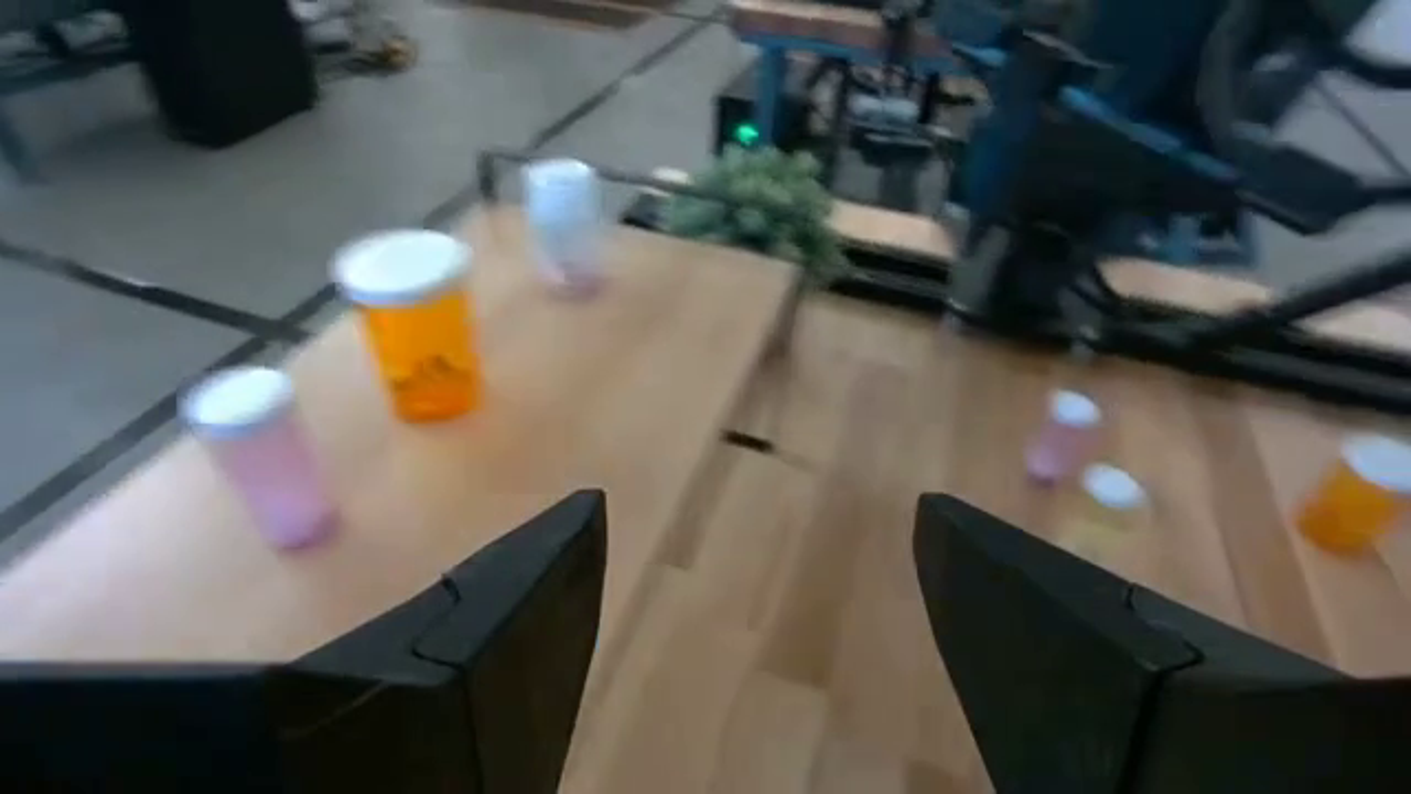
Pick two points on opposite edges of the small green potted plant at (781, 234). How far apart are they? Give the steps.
Real size ≈ 12.3 cm
Edges: (710, 167), (831, 281)
Apparent size = √((831 − 710)² + (281 − 167)²) = 166 px
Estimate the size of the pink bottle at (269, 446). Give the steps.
Real size ≈ 6.6 cm
Edges: (219, 373), (328, 533)
Apparent size = √((328 − 219)² + (533 − 373)²) = 194 px
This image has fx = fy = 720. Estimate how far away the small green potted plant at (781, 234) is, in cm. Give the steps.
Distance from the camera = focal length × real size / apparent size = 720 × 12.3 / 166 = 53.3 cm
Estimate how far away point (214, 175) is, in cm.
260.0
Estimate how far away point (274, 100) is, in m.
2.890
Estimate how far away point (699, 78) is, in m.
3.515
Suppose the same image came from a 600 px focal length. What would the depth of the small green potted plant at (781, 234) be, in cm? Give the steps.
Distance from the camera = focal length × real size / apparent size = 600 × 12.3 / 166 = 44.5 cm
